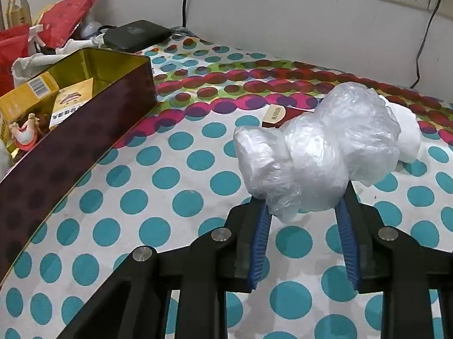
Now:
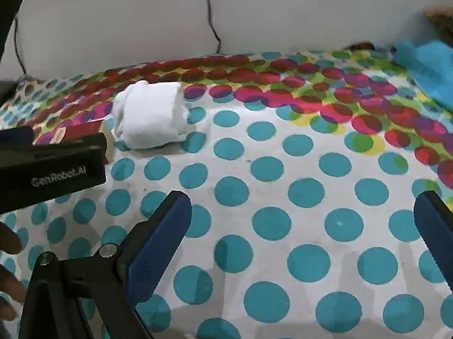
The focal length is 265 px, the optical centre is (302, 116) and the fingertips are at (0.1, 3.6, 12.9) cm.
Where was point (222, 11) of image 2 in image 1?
[429, 53]
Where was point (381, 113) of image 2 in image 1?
out of view
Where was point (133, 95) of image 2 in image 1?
[393, 109]
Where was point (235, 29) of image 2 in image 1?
[432, 72]
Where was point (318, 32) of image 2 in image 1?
out of view
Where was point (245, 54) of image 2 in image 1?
[437, 99]
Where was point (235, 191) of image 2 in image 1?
out of view
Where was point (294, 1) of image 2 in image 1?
out of view
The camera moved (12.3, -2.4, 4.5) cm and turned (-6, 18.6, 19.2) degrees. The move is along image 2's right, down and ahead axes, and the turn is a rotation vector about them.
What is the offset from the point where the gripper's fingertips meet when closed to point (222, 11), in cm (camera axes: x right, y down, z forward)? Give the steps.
Match in image 1: (429, 53)
Lens distortion: too large to triangulate
Estimated depth: about 30.0 cm
Right of the camera: about -10.0 cm
Down from the camera: about -13.1 cm
From the fingertips = (right, down, depth) - fingertips = (-10.0, -13.1, 30.0) - (0.1, 3.6, 12.9) = (-10.1, -16.7, 17.1) cm
Between the fingers? no
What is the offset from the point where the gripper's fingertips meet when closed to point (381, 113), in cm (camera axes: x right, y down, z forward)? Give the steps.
Match in image 1: out of view, so can't triangulate
Estimated depth: about 24.4 cm
Right of the camera: about 7.5 cm
Down from the camera: about -0.3 cm
From the fingertips = (right, down, depth) - fingertips = (7.5, -0.3, 24.4) - (0.1, 3.6, 12.9) = (7.4, -3.9, 11.5) cm
Between the fingers? no
